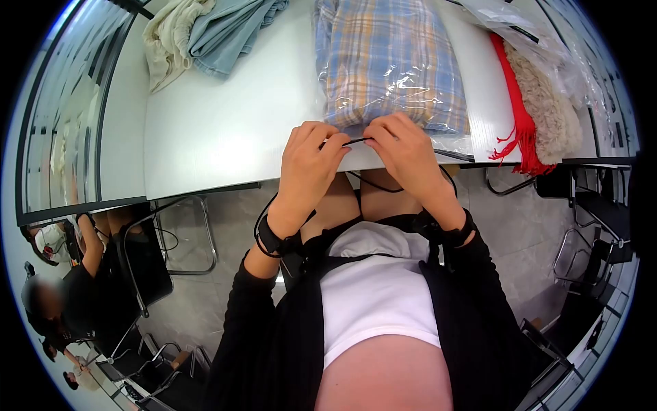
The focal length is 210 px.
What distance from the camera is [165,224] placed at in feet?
3.863

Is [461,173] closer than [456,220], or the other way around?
[456,220]

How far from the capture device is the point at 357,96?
0.243 metres

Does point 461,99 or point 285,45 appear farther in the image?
point 285,45

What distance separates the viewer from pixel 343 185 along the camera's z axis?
0.556m

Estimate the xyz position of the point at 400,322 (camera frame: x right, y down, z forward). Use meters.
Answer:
(0.076, 0.117, 0.175)

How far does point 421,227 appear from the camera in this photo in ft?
1.008

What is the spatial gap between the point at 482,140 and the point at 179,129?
0.573 meters

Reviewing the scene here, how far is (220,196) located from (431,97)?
45.21 inches

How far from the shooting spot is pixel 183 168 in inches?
13.89

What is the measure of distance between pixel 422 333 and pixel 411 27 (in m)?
0.414

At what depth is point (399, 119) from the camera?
0.228 m

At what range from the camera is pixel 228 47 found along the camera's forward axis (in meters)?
0.263

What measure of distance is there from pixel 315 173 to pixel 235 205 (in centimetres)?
107.5

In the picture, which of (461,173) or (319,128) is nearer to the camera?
(319,128)

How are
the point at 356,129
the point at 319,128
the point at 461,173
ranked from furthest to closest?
1. the point at 461,173
2. the point at 356,129
3. the point at 319,128

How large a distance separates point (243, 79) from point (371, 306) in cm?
39.5

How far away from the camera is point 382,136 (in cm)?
22.8

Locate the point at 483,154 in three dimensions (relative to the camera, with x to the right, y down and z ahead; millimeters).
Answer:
(279, -85, 281)

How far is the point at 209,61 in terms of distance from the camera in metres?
0.276

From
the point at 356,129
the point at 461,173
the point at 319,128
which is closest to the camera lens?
the point at 319,128

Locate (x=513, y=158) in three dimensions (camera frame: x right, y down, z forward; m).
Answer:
(0.356, -0.085, 0.266)

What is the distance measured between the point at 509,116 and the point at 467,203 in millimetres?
839
